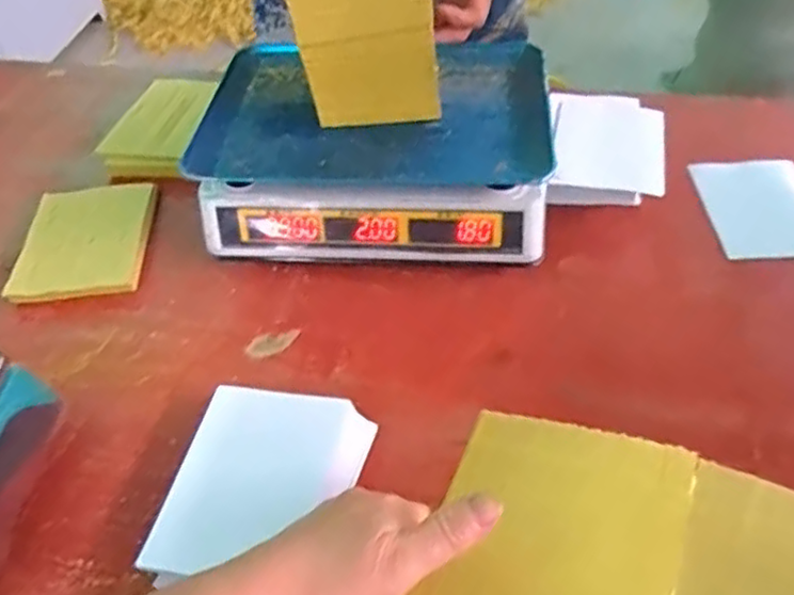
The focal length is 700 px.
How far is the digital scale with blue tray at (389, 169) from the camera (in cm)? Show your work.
Edges: (182, 155), (554, 155)
True size ≈ 38.3 cm
Size in the image = 554 - 182 = 372 px
Depth = focal length · true size / size in the image = 700 · 38.3 / 372 = 72.1 cm
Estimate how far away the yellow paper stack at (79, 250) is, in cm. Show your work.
Edges: (2, 296), (156, 185)
True size ≈ 19.8 cm
Size in the image = √((156 - 2)² + (296 - 185)²) = 190 px
Depth = focal length · true size / size in the image = 700 · 19.8 / 190 = 72.9 cm
